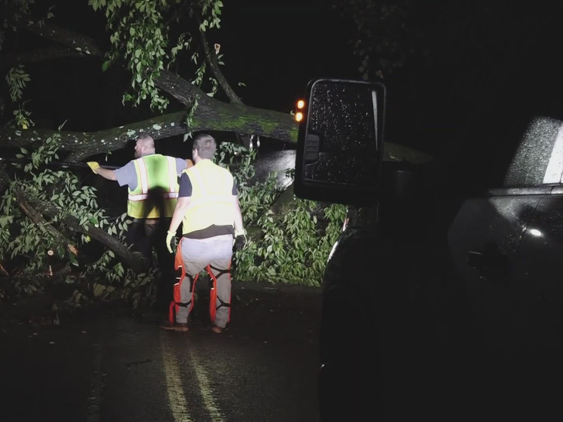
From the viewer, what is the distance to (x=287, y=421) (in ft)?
16.2

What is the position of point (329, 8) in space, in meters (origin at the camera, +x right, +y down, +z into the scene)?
(1.03, -4.34, 17.76)

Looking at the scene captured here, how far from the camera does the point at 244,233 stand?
746 cm

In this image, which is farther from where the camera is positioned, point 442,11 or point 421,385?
point 442,11

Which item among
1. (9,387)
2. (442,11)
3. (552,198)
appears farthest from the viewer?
(442,11)

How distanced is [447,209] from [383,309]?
1.54 ft

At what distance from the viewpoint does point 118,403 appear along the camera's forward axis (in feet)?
16.9

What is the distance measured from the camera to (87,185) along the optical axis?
10391 millimetres

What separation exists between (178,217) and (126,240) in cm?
246

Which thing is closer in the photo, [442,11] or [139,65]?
[139,65]

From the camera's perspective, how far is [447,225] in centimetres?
252

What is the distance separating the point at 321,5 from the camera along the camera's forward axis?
18.1 metres

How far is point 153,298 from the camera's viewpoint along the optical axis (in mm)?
8460

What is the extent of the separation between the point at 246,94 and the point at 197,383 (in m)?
14.1

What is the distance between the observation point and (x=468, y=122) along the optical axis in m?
2.66

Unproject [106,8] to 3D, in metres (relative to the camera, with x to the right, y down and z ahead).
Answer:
(-2.08, -2.41, 9.73)

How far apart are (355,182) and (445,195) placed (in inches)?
11.7

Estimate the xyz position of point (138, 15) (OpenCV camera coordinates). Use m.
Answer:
(-1.48, -2.02, 8.49)

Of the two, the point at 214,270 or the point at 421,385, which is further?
the point at 214,270

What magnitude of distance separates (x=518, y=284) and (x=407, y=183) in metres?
0.78

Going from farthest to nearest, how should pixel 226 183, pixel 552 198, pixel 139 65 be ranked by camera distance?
pixel 139 65 > pixel 226 183 > pixel 552 198

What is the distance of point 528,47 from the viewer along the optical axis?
237 cm

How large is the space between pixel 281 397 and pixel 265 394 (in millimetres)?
122
